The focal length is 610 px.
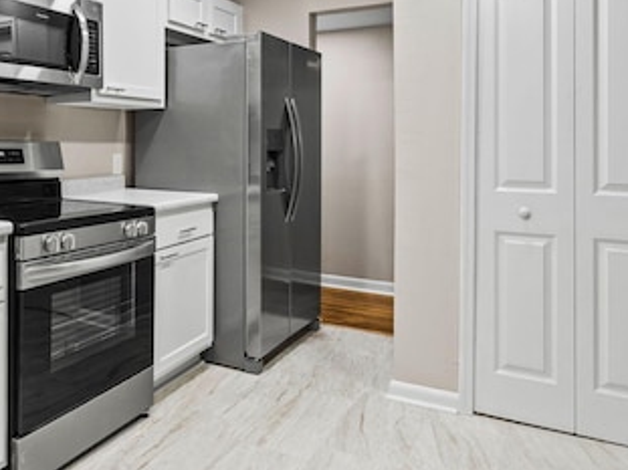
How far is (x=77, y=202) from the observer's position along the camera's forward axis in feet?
8.87

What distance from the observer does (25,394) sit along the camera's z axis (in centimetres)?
204

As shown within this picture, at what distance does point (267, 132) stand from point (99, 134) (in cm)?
98

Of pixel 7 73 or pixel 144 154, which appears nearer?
pixel 7 73

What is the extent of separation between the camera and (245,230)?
3357mm

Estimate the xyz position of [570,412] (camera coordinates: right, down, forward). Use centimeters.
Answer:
(104, 73, 300)

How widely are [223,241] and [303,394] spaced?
34.8 inches

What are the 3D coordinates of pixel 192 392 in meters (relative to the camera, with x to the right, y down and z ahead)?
(-0.62, 0.78, 3.12)

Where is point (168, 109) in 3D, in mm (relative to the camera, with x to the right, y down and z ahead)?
(-852, -731, 3462)

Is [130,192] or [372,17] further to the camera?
[372,17]

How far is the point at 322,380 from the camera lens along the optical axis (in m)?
3.42

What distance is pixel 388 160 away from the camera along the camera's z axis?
209 inches

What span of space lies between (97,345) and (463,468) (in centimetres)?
148

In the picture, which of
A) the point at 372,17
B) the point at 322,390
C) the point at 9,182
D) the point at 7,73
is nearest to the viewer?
the point at 7,73

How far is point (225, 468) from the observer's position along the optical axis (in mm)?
2442

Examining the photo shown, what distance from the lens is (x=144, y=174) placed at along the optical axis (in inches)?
141

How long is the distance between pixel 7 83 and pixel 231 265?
156 centimetres

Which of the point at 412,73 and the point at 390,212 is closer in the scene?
the point at 412,73

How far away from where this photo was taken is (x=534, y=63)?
286 cm

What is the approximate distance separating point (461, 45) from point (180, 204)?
4.94 feet

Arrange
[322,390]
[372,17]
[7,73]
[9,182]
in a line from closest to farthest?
[7,73] → [9,182] → [322,390] → [372,17]

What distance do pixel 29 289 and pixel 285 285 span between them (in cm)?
190

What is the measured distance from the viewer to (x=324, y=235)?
5619 mm
